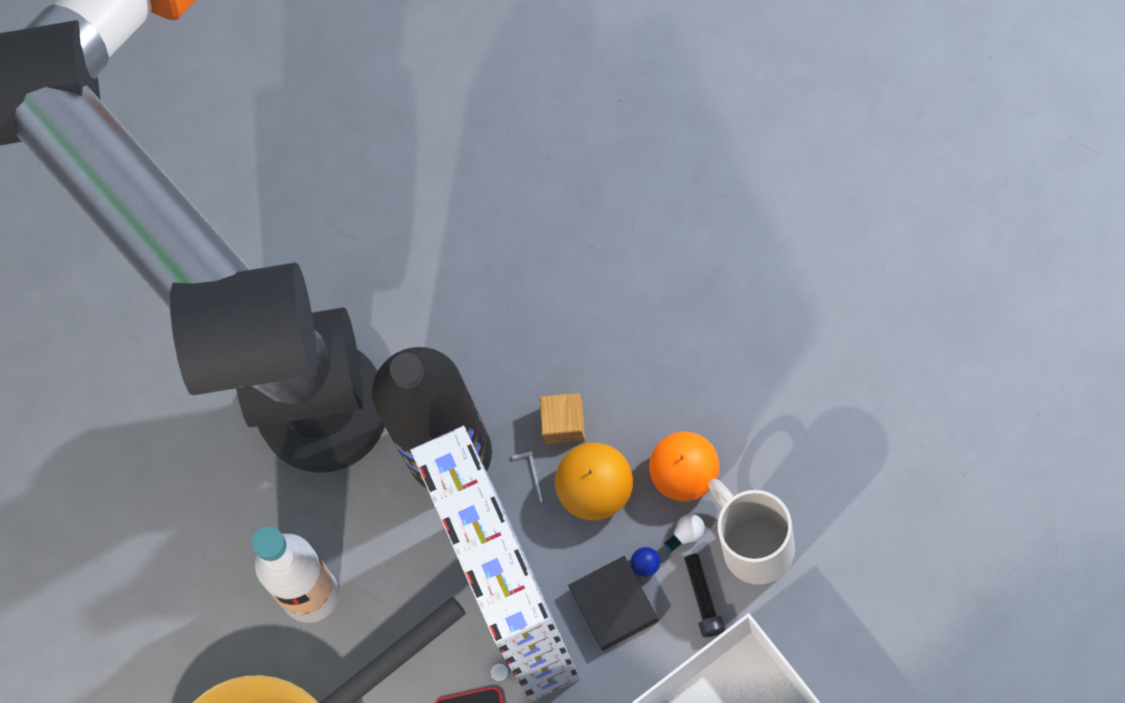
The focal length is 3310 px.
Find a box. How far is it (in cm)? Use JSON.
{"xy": [495, 563], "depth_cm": 303.3}
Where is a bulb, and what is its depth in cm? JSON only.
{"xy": [685, 532], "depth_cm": 330.4}
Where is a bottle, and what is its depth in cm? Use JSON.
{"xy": [294, 575], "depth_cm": 319.1}
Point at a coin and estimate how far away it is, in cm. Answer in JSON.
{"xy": [499, 672], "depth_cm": 330.6}
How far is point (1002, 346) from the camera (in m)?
3.352
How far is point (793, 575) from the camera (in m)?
3.307
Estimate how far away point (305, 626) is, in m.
3.341
